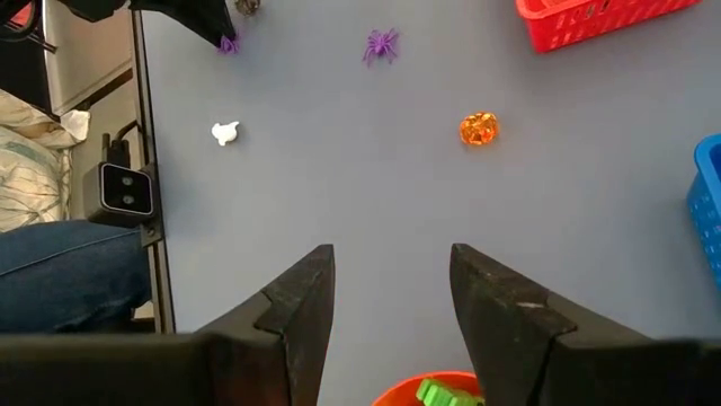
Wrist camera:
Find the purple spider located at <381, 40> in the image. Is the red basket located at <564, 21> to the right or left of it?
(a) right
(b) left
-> a
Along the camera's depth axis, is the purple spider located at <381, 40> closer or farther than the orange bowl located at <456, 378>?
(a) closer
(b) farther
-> b
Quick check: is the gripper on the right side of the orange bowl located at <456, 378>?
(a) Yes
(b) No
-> b
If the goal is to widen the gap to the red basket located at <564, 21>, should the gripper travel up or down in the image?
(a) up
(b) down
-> b
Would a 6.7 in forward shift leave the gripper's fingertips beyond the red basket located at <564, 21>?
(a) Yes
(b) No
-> a
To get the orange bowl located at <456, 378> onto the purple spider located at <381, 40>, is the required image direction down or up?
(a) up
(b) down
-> a
